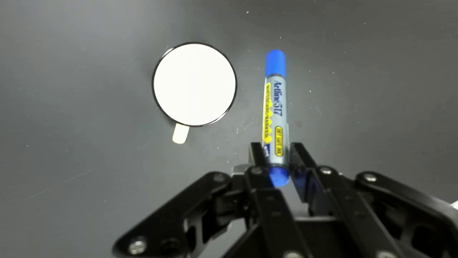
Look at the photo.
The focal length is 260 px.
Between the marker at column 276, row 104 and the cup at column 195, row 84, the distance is 122mm.
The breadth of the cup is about 94mm.
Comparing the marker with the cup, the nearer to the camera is the marker.
